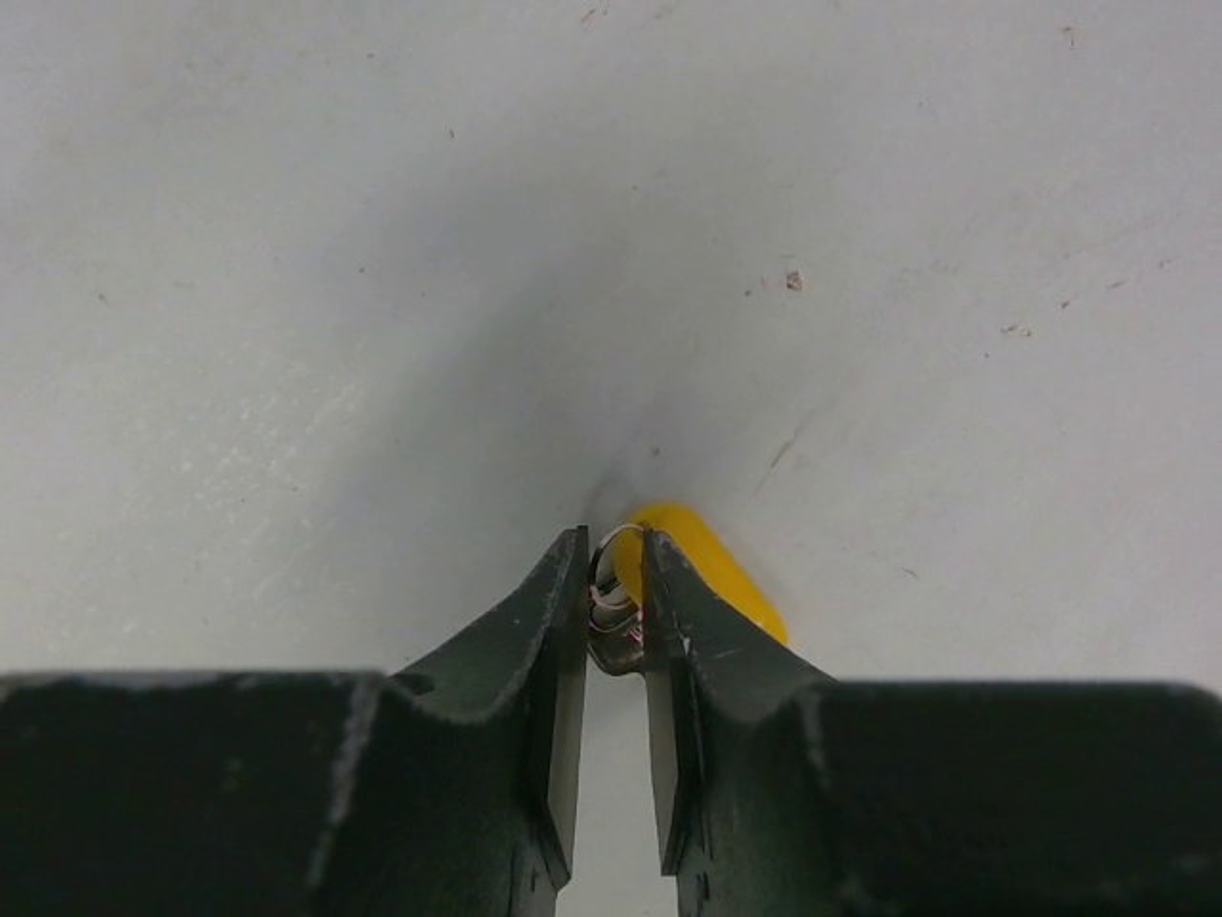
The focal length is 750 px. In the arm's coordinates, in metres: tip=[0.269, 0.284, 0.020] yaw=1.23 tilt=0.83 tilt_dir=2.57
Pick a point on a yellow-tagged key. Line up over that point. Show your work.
Yellow-tagged key: pixel (676, 520)
Spot straight below the gripper: (608, 543)
Offset right in the image ~ 0.015 m
Offset up in the image ~ 0.003 m
Image right, in the arm's axes = (cos(yaw), sin(yaw)) = (cos(1.23), sin(1.23)) = (0.334, 0.942)
Image up, in the arm's axes = (-sin(yaw), cos(yaw)) = (-0.942, 0.334)
Move = offset right * image right + offset up * image up = 0.015 * (0.334, 0.942) + 0.003 * (-0.942, 0.334) = (0.002, 0.015) m
New position = tip + move = (0.269, 0.284) + (0.002, 0.015) = (0.271, 0.299) m
Length of the move = sqrt(0.002**2 + 0.015**2) = 0.015 m
Lined up to begin with (within 0.02 m)? 0.015 < 0.02, so yes
